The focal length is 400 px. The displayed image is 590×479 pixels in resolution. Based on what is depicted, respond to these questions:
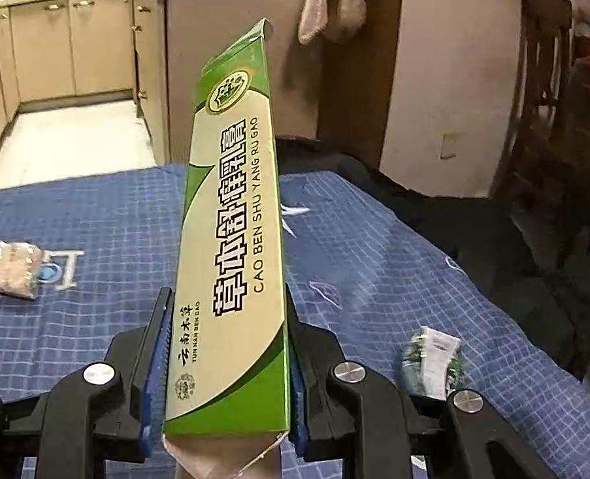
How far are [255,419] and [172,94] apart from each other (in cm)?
114.9

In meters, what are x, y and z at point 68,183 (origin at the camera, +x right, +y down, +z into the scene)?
(-0.295, -0.069, 0.463)

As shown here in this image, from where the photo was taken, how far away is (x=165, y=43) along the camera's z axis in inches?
38.60

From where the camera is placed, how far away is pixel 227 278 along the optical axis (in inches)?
3.99

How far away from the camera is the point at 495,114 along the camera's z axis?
1.30 meters

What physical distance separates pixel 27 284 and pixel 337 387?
0.32 m

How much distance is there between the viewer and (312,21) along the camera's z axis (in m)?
0.96

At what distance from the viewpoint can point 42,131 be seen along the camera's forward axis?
1865 millimetres

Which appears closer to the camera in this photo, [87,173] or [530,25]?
[530,25]

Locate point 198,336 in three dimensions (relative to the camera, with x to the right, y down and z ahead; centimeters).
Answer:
(-2.3, 2.4, 9.5)

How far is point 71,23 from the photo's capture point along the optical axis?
1.90 metres

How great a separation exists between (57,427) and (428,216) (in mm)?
1186

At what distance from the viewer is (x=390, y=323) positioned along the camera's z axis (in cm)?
39.7

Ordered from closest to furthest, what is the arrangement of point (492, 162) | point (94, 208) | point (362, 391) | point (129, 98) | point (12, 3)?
point (362, 391)
point (94, 208)
point (492, 162)
point (12, 3)
point (129, 98)

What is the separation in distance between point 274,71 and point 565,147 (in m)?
1.13

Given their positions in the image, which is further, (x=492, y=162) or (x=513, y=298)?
(x=492, y=162)

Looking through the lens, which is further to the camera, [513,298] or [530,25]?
[530,25]

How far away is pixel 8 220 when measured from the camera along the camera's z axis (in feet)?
1.25

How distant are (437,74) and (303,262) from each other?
2.977 ft

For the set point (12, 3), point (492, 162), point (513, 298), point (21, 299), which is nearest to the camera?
point (21, 299)

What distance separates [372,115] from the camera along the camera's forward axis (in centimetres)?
110.6

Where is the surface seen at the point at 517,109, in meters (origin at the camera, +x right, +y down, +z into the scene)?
(0.879, -0.455, 1.318)
